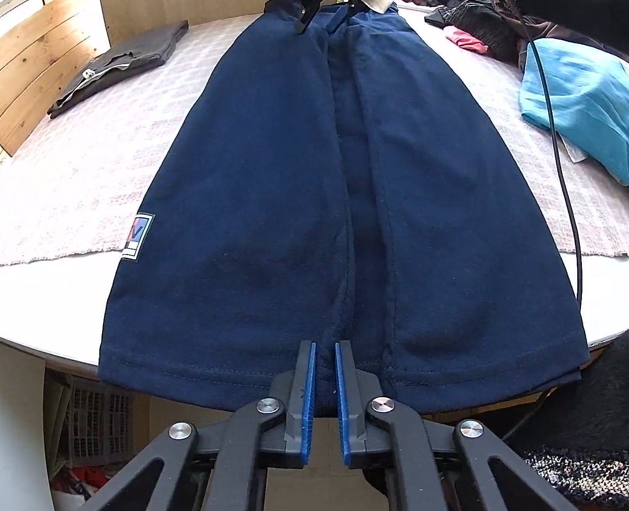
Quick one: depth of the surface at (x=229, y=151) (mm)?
198
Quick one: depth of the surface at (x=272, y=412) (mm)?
78
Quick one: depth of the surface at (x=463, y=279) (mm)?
152
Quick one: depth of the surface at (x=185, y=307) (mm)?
149
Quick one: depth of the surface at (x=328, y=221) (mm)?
169
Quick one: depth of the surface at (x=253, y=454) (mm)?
60
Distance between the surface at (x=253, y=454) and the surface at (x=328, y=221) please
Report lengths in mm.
132
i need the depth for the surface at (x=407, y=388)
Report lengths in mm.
128
